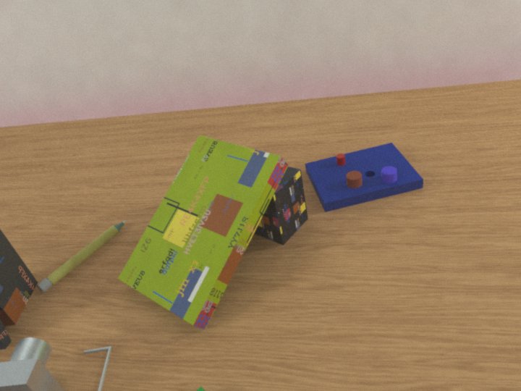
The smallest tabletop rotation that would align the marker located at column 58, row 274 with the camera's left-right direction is 54°.
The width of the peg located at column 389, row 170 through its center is 0.02 m.
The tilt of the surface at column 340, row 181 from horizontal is 0°.
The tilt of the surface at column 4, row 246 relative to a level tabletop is 90°.
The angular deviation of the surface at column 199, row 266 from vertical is 61°.
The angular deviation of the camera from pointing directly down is 54°.
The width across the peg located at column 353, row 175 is 0.02 m.
